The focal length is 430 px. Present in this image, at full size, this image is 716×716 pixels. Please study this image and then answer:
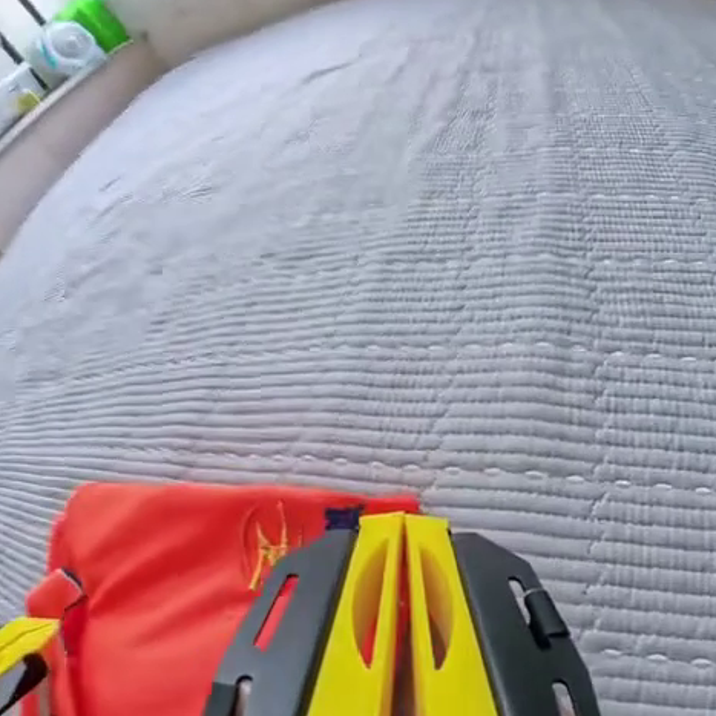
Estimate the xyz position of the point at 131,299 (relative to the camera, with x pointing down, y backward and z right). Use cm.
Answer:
(-6.8, -40.0, -21.6)

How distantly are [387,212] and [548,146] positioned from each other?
13.7 centimetres

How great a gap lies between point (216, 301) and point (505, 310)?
209mm

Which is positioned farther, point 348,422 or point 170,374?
point 170,374

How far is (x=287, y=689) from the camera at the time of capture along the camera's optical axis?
0.06 meters

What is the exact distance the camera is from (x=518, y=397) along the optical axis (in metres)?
0.19

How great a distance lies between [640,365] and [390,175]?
24.8 centimetres

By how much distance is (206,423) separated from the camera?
0.825 ft

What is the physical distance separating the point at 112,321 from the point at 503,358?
0.36 metres

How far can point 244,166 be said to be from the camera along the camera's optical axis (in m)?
0.48

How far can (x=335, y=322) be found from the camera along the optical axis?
26.0cm

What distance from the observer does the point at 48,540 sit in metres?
0.26

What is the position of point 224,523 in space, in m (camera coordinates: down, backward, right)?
(0.072, -0.183, -0.063)

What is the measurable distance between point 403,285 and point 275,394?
0.10 m

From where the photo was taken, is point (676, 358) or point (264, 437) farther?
point (264, 437)

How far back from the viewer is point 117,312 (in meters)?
0.40

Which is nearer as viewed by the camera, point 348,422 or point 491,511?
point 491,511

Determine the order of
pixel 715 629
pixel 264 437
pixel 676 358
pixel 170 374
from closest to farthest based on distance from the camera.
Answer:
pixel 715 629, pixel 676 358, pixel 264 437, pixel 170 374

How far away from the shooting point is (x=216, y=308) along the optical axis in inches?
12.61

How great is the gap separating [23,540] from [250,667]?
1.121 ft

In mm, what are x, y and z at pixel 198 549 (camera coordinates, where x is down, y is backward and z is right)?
(85, -182, -78)

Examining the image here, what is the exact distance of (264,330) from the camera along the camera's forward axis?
282 mm

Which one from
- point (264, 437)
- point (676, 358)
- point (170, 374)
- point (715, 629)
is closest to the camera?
point (715, 629)
